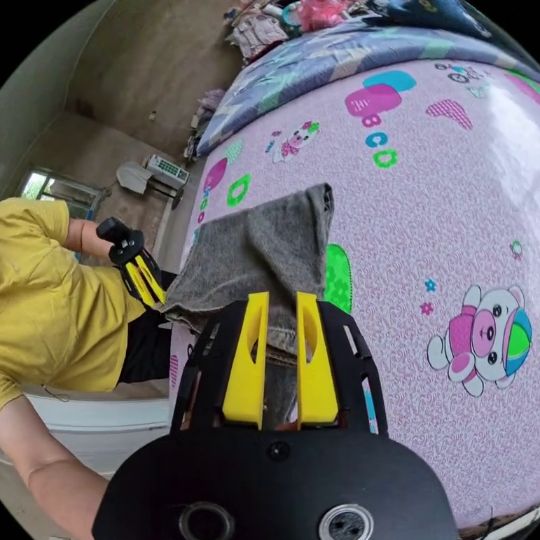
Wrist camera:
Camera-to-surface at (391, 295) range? approximately 0.215 m
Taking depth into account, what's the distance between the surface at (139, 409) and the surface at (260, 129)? approximately 2.344 m
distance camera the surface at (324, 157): approximately 0.350 m
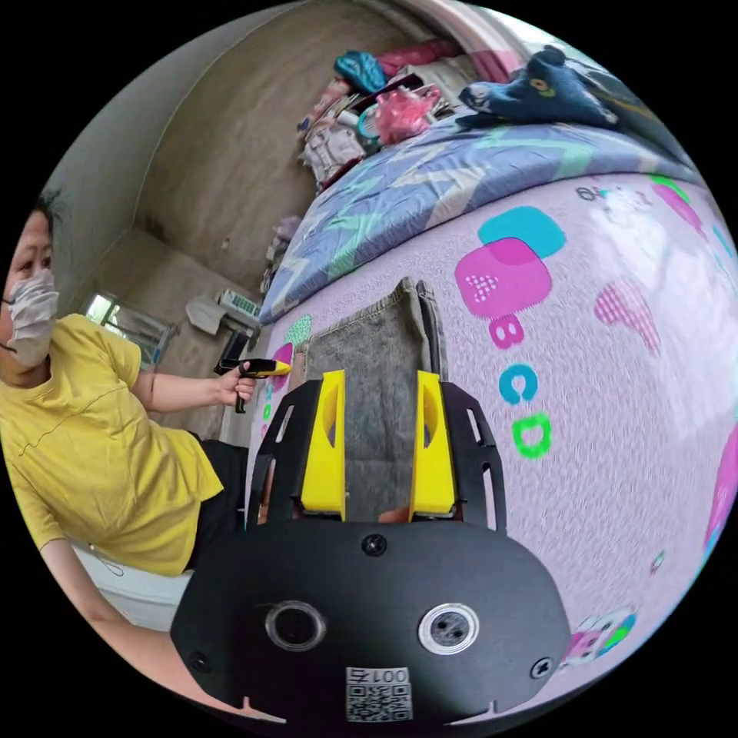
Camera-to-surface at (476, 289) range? approximately 0.263 m
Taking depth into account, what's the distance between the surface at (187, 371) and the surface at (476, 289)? approximately 3.330 m
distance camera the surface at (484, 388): approximately 0.219 m
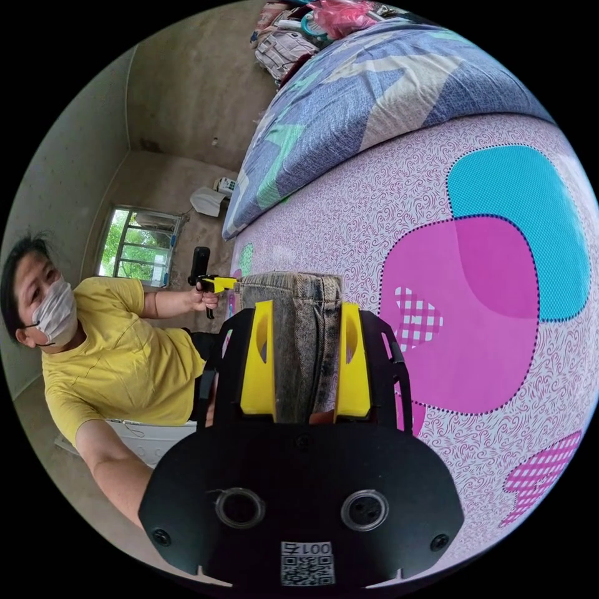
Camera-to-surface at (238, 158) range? approximately 2.453 m
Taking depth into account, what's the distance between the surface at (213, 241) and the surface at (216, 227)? approximately 0.284 m
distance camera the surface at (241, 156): approximately 2.422 m
